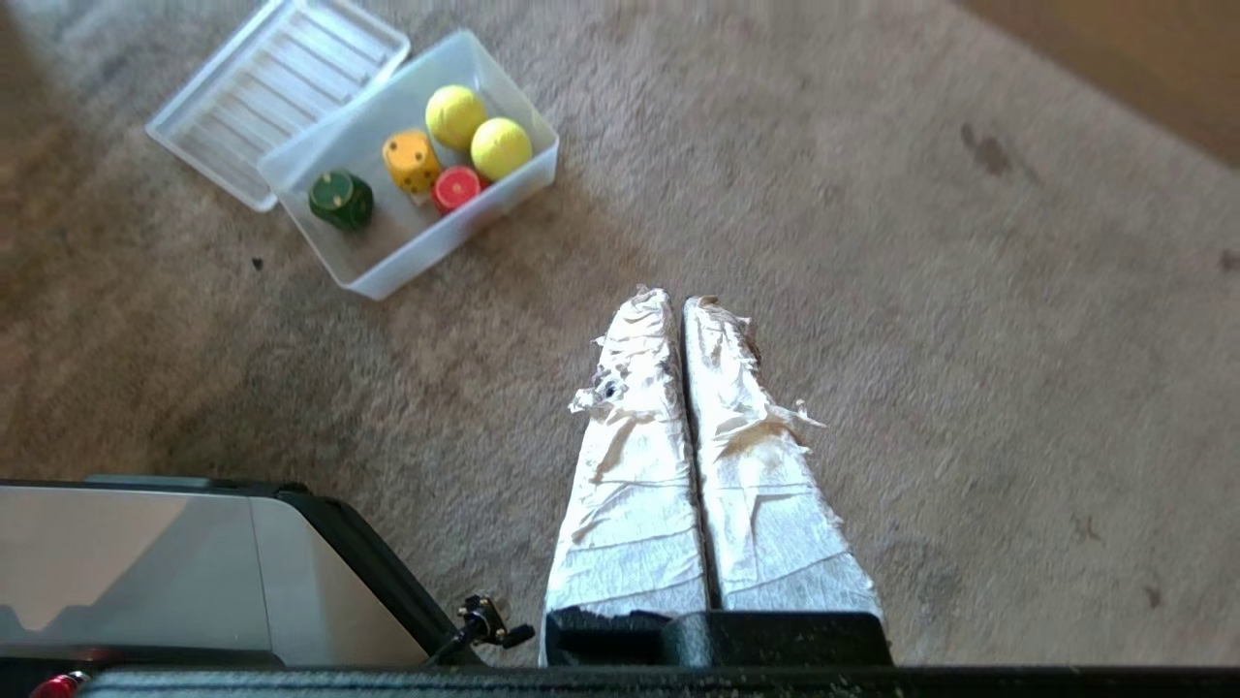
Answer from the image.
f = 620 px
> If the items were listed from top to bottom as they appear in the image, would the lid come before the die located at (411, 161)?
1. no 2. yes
2
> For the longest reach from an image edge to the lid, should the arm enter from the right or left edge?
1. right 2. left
1
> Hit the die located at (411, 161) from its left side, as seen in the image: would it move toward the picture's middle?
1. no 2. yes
2
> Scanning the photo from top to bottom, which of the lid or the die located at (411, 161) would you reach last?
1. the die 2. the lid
1
